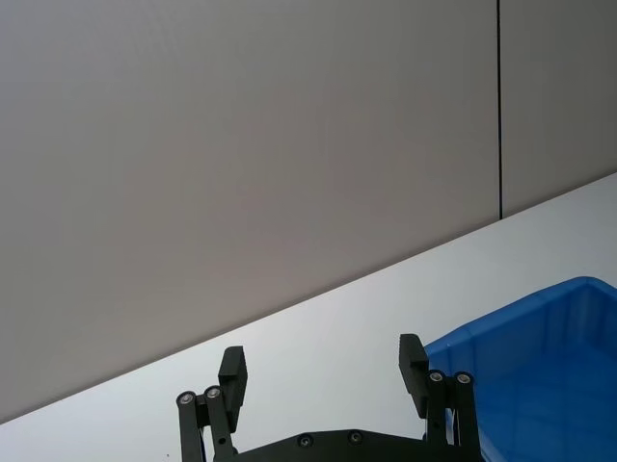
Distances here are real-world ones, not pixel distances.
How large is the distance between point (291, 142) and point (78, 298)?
274mm

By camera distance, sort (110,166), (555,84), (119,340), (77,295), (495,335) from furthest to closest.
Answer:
(555,84) > (119,340) > (77,295) > (110,166) > (495,335)

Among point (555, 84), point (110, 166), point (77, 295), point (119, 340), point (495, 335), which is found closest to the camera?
point (495, 335)

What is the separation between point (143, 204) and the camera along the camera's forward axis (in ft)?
1.230

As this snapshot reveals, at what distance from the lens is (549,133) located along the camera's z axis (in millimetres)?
506

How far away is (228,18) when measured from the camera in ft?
1.107

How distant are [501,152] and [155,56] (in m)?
0.423

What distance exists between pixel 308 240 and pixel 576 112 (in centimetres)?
40.3

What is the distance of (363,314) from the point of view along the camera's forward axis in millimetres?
431

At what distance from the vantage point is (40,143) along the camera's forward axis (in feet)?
1.074

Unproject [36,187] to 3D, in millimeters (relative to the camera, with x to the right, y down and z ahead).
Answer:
(-247, -34, 339)

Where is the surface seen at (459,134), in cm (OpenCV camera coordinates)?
(18.3, -11.2, 46.3)

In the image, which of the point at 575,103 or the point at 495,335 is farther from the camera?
the point at 575,103

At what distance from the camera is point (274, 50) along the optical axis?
0.360 metres

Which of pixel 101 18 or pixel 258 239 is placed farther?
pixel 258 239

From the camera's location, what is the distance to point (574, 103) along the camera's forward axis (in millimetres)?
499

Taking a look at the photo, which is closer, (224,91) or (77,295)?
(224,91)

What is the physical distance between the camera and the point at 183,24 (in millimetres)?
328

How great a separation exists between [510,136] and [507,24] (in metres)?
0.133

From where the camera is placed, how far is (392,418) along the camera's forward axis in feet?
1.071

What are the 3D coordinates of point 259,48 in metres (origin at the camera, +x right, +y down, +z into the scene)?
(-0.047, -0.166, 0.355)

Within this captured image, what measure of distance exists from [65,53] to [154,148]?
0.101 metres

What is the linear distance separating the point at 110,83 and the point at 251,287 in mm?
255
